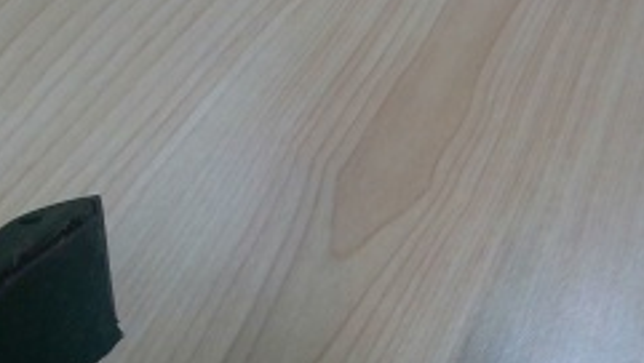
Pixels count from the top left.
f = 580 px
Quick one: depth of point (x=487, y=113)? (in centimeters) No need to be exact. 17 cm
Can you tell how far point (x=476, y=76) is from the camera? (in centimeters) No need to be exact. 18 cm
Where along the depth axis is point (x=538, y=310), counting from the camera? (in centimeters) No need to be exact. 13 cm
Estimate the distance that separates point (x=485, y=217) and point (x=498, y=342). (in centimeters) No need to be exact. 3 cm
how far away is point (x=102, y=6) from the camera in this shot
(in centimeters) No need to be exact. 18 cm
How far into the scene is point (x=220, y=270), counting from the camera? (in centimeters) No need to be exact. 14 cm
